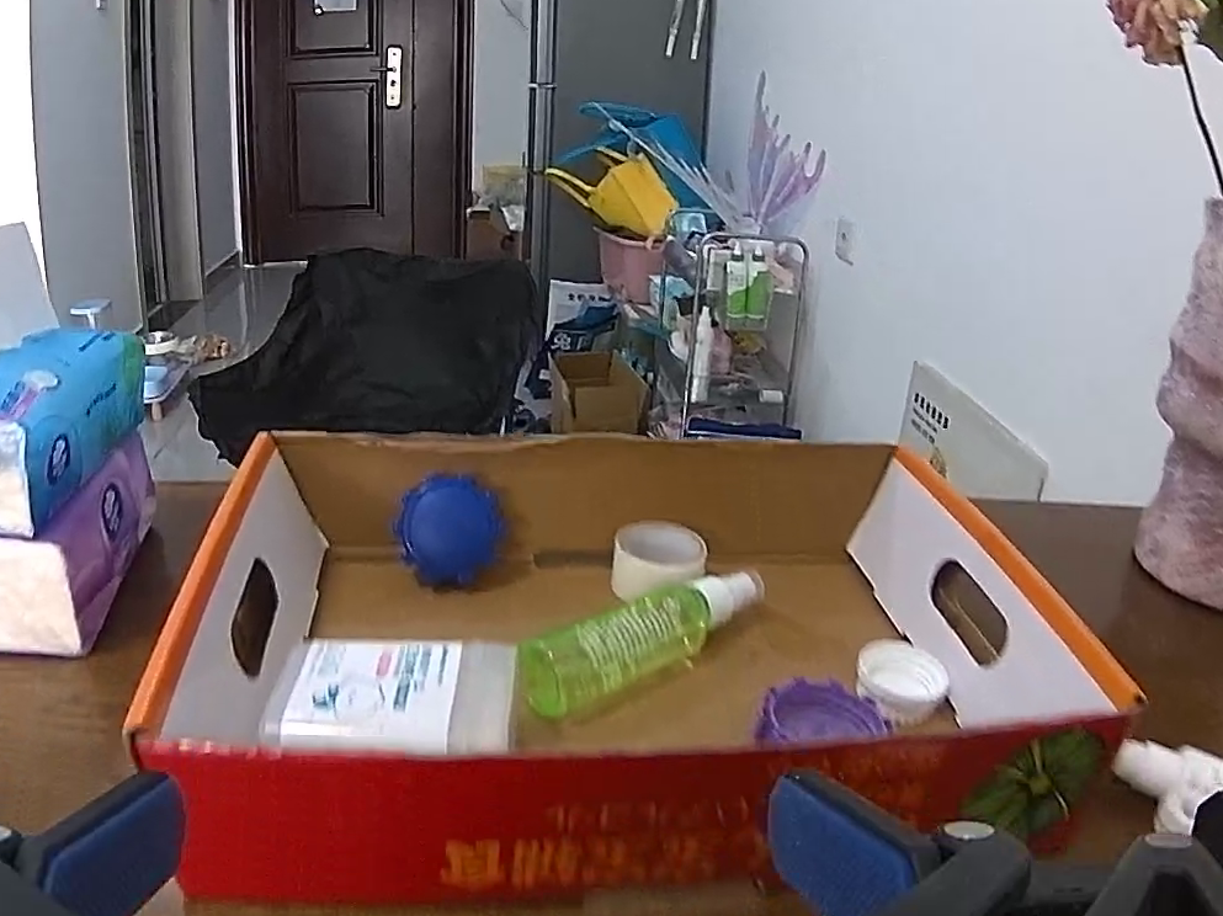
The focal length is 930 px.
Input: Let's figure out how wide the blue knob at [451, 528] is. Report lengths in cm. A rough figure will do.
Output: 5 centimeters.
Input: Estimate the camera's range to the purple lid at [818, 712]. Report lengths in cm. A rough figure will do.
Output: 34 centimeters.
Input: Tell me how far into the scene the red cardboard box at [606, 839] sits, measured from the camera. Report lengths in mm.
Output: 262 millimeters.
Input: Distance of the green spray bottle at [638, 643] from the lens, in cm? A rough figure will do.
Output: 37 centimeters.
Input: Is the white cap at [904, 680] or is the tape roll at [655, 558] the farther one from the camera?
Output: The tape roll.
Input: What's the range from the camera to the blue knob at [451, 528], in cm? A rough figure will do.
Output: 43 centimeters.
